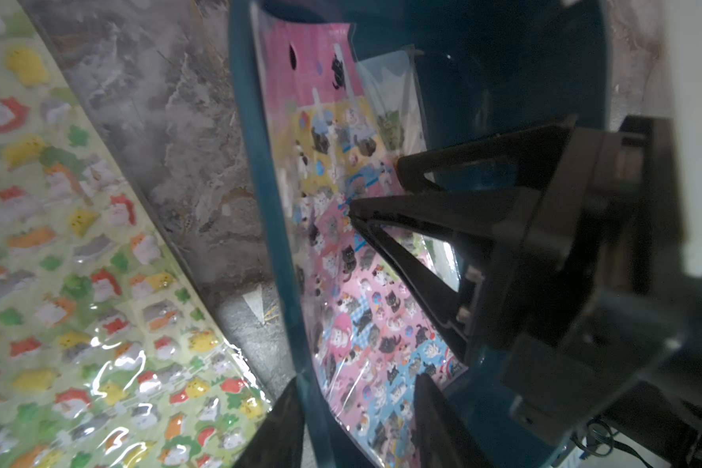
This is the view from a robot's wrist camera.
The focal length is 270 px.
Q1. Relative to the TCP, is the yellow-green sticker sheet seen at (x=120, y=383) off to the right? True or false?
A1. false

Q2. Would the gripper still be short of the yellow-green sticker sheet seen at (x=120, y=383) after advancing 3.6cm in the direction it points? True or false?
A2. false

